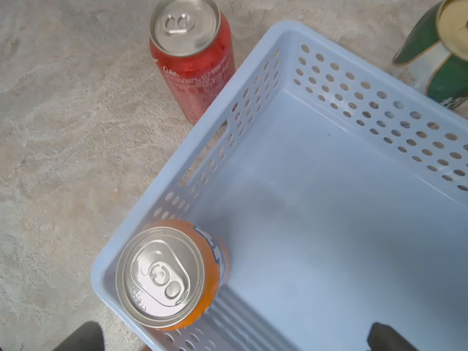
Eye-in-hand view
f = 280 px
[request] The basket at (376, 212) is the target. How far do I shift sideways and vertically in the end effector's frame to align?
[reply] To line the gripper up with the basket at (376, 212) in its own frame, it should move 0.138 meters right and 0.062 meters down.
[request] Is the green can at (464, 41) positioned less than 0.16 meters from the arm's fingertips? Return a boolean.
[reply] False
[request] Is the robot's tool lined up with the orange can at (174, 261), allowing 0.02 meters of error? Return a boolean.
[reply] False
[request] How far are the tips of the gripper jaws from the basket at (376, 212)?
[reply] roughly 0.226 meters
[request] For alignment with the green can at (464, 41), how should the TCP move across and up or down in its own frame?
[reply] It's 0.151 meters right and 0.082 meters up in the gripper's frame.
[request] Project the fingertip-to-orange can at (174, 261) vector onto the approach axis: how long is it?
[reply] The orange can at (174, 261): 0.066 meters.
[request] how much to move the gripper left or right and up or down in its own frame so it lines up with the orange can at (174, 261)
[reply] Move 0.038 meters left and 0.029 meters down.
